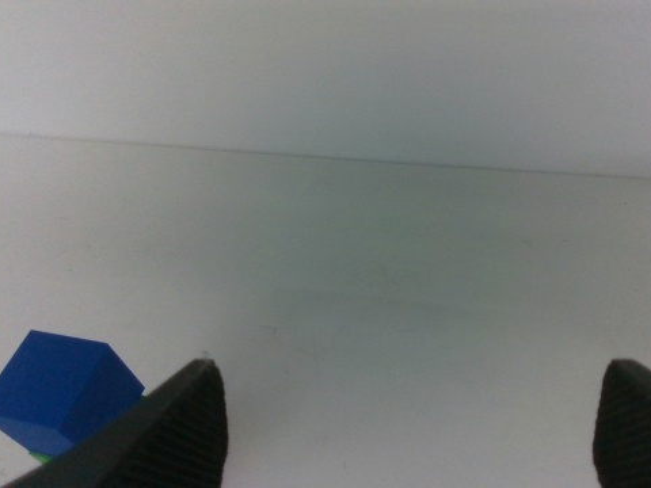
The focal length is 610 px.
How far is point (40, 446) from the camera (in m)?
0.338
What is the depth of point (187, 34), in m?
0.573
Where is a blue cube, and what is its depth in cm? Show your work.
Pixel: (67, 387)
Edges: (26, 446), (100, 343)
Size in the image = √((100 − 26)² + (446 − 343)²) = 127 px
Actual size ≈ 7.2 cm
Distance from the camera = focal length × actual size ÷ size in the image = 610 × 7.2 ÷ 127 = 34.6 cm
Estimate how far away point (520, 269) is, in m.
0.526
